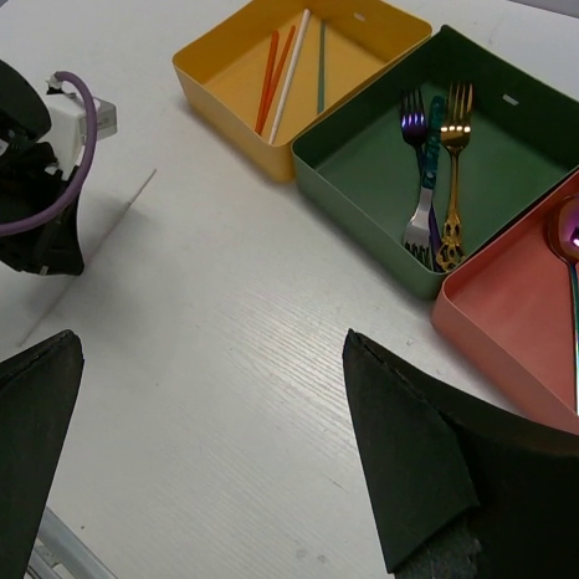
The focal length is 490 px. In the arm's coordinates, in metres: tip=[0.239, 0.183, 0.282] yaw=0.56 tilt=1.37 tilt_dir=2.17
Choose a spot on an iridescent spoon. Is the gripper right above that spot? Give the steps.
Iridescent spoon: pixel (574, 241)
Spot straight below the gripper: (289, 462)
Error right in the image: about 0.245 m
Error up in the image: about 0.163 m
Image right, in the arm's axes = (cos(yaw), sin(yaw)) = (cos(0.56), sin(0.56)) = (0.847, 0.531)
Image up, in the arm's axes = (-sin(yaw), cos(yaw)) = (-0.531, 0.847)
Move = error right * image right + error up * image up = 0.245 * (0.847, 0.531) + 0.163 * (-0.531, 0.847) = (0.121, 0.268) m
Goal = tip + move = (0.239, 0.183) + (0.121, 0.268) = (0.360, 0.451) m
Distance to move = sqrt(0.121^2 + 0.268^2) = 0.294 m
Lined up (within 0.02 m)? 0.294 >= 0.02, so no
